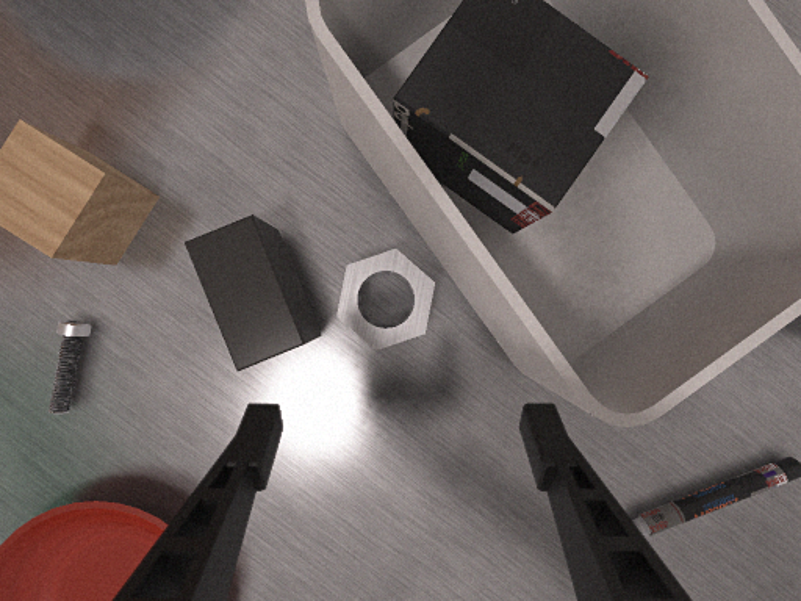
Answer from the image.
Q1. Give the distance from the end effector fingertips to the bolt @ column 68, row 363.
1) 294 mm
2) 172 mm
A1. 2

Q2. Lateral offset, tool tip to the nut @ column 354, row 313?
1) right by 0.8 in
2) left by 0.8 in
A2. 2

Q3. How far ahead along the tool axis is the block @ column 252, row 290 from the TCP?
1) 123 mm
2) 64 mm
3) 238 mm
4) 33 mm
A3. 2

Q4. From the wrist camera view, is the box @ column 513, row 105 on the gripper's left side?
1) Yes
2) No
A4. 2

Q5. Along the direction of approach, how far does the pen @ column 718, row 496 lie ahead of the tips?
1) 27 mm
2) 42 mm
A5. 2

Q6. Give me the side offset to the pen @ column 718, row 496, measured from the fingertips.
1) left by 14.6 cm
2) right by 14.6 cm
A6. 2

